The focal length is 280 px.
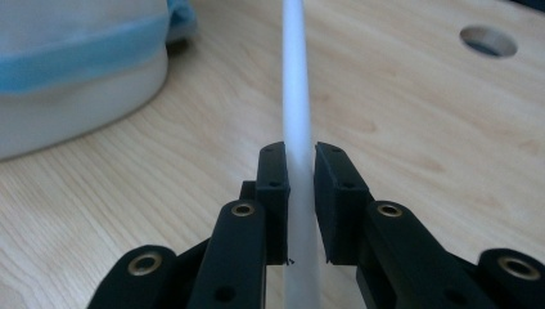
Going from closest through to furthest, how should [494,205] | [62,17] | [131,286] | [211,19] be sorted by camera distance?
[131,286]
[62,17]
[494,205]
[211,19]

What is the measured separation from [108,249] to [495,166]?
0.785 feet

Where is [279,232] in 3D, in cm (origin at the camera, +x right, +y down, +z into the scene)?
(0.2, 2.2, 7.9)

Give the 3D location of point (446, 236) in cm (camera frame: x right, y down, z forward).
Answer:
(9.8, 4.6, 15.5)

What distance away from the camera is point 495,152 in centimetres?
18.7

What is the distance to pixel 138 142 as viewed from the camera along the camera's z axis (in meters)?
0.19

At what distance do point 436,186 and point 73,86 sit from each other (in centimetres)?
22.0

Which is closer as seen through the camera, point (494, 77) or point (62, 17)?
point (62, 17)

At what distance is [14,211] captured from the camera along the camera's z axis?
15.9 centimetres

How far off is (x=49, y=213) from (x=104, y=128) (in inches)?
2.50

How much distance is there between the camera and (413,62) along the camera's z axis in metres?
0.24

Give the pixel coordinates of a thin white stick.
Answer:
[296,83]

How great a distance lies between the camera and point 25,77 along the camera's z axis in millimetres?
128

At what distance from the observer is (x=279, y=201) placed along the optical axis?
76 mm

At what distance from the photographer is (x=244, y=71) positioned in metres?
0.23

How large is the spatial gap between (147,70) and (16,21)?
0.07 metres

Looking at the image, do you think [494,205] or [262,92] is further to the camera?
[262,92]

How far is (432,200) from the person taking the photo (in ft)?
0.55
